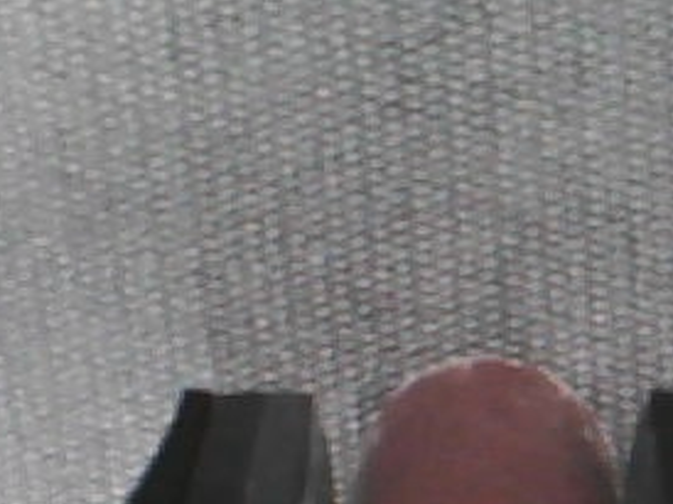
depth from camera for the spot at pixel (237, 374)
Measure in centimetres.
~13.9 centimetres
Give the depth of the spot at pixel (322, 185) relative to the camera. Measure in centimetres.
~13.1 centimetres
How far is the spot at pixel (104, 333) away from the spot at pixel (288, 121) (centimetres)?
~3.2 centimetres
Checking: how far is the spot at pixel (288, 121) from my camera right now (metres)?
~0.130 metres
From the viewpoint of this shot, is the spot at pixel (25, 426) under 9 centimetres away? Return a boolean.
false
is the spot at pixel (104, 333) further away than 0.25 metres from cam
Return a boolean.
false
